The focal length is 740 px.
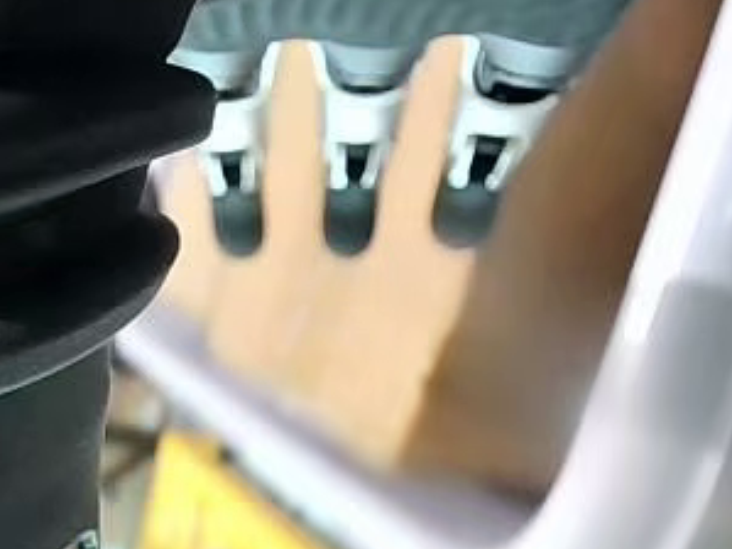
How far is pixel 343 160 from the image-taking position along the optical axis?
0.169 m

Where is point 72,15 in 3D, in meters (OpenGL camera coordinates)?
(-0.021, 0.018, -0.052)

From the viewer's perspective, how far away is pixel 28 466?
2.53 inches

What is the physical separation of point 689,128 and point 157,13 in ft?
0.489

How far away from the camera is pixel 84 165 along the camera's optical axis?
55 mm

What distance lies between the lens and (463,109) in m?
0.145

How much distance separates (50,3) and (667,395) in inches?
6.80

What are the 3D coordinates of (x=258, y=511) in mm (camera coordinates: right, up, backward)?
(-118, -262, -793)

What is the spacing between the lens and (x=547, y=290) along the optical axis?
214 millimetres

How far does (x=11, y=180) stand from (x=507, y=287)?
0.181 meters

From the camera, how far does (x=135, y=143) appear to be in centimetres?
5.9

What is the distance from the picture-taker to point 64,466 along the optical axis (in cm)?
6.8

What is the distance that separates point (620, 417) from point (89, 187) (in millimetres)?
150

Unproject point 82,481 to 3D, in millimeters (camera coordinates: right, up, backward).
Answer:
(-29, -21, -72)

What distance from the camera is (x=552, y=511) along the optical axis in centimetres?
17.7

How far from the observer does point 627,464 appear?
0.184 meters
